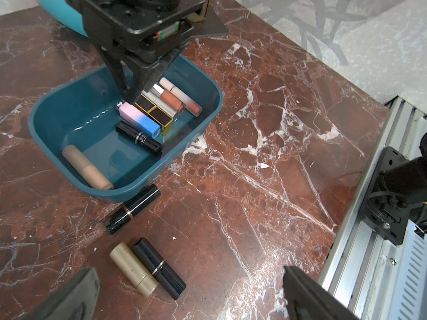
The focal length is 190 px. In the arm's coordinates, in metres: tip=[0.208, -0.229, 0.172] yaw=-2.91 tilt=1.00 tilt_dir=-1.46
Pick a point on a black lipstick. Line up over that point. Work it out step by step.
Black lipstick: at (159, 268)
Where the gripper would land: (164, 280)
Offset right in the image ≈ -0.006 m
Offset up in the image ≈ 0.012 m
Image right, in the arm's axes = (cos(yaw), sin(yaw)) = (cos(-2.91), sin(-2.91)) = (-0.973, -0.230)
Image up, in the arm's axes = (-sin(yaw), cos(yaw)) = (0.230, -0.973)
Move = offset right × image right + offset up × image up = -0.006 × (-0.973, -0.230) + 0.012 × (0.230, -0.973) = (0.009, -0.010) m
Target = tip + move = (0.208, -0.229) + (0.009, -0.010) = (0.217, -0.239) m
Distance to move = √(0.009² + (-0.010)²) = 0.013 m
Already lined up (within 0.02 m)? 0.013 < 0.02, so yes
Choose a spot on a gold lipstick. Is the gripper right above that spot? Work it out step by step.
Gold lipstick: at (134, 272)
Where the gripper would land: (164, 280)
Offset right in the image ≈ -0.034 m
Offset up in the image ≈ 0.007 m
Image right, in the arm's axes = (cos(yaw), sin(yaw)) = (cos(-2.91), sin(-2.91)) = (-0.973, -0.230)
Image up, in the arm's axes = (-sin(yaw), cos(yaw)) = (0.230, -0.973)
Move = offset right × image right + offset up × image up = -0.034 × (-0.973, -0.230) + 0.007 × (0.230, -0.973) = (0.035, 0.001) m
Target = tip + move = (0.208, -0.229) + (0.035, 0.001) = (0.243, -0.228) m
Distance to move = √(0.035² + 0.001²) = 0.035 m
Lined up (within 0.02 m)? 0.035 ≥ 0.02, so no
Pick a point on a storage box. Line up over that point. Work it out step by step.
Storage box: at (81, 128)
Where the gripper would land: (164, 280)
Offset right in the image ≈ -0.140 m
Offset up in the image ≈ 0.195 m
Image right, in the arm's axes = (cos(yaw), sin(yaw)) = (cos(-2.91), sin(-2.91)) = (-0.973, -0.230)
Image up, in the arm's axes = (-sin(yaw), cos(yaw)) = (0.230, -0.973)
Move = offset right × image right + offset up × image up = -0.140 × (-0.973, -0.230) + 0.195 × (0.230, -0.973) = (0.181, -0.158) m
Target = tip + move = (0.208, -0.229) + (0.181, -0.158) = (0.389, -0.387) m
Distance to move = √(0.181² + (-0.158)²) = 0.240 m
Already lined up (within 0.02 m)? 0.240 ≥ 0.02, so no
